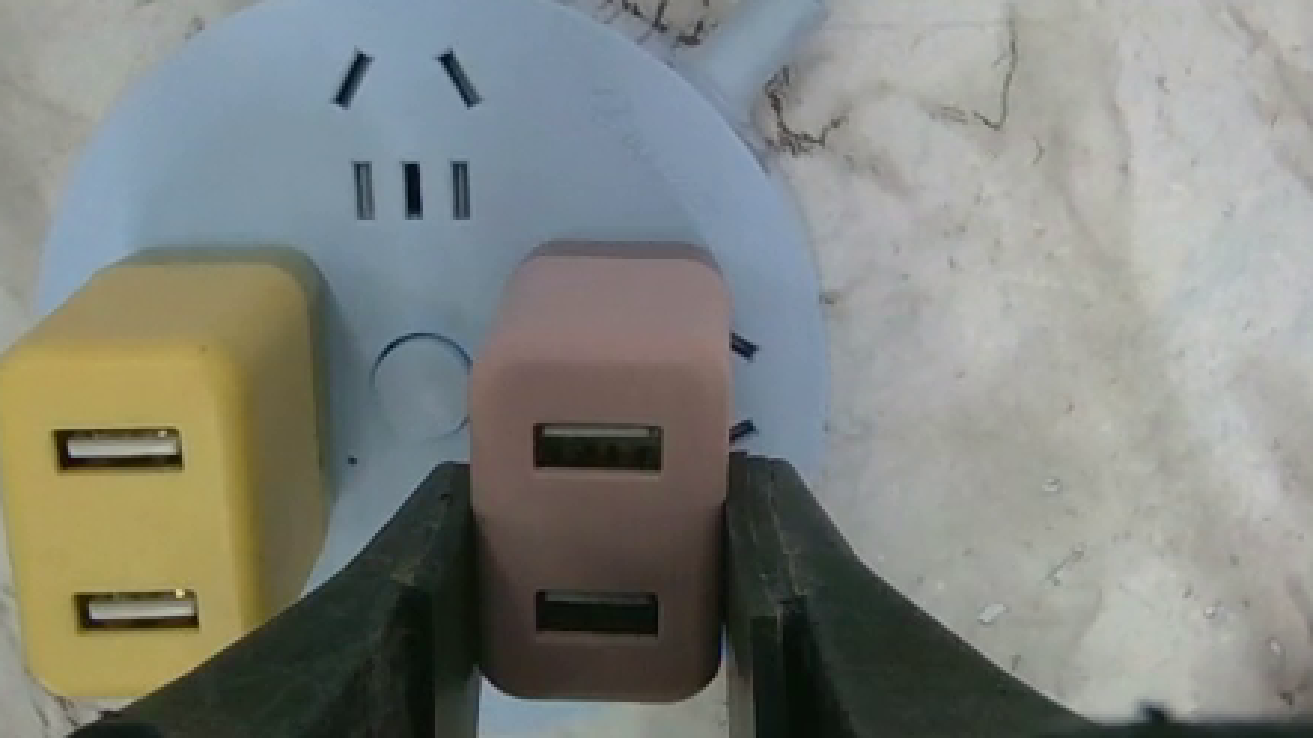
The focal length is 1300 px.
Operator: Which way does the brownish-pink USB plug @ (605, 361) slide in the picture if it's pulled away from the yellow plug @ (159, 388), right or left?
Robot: right
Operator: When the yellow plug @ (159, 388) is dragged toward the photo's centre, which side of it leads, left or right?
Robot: right
